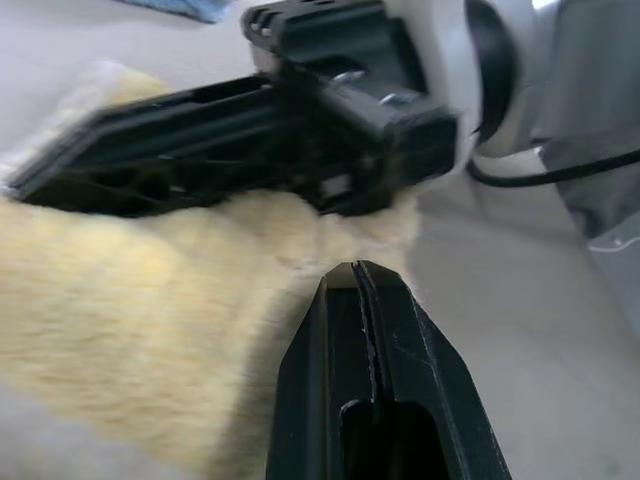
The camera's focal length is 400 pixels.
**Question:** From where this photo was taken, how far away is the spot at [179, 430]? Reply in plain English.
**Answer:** Roughly 64 mm.

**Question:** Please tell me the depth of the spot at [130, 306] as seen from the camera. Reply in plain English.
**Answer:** Looks like 70 mm.

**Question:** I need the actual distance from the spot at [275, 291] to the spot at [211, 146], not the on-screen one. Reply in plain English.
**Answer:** Best guess: 36 mm.

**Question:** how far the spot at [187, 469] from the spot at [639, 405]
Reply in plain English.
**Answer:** Approximately 125 mm.

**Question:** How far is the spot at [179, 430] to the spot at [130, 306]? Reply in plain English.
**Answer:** 23 mm or so.

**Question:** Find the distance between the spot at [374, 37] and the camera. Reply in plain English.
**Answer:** I'd say 96 mm.

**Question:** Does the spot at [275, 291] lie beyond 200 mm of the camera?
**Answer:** No

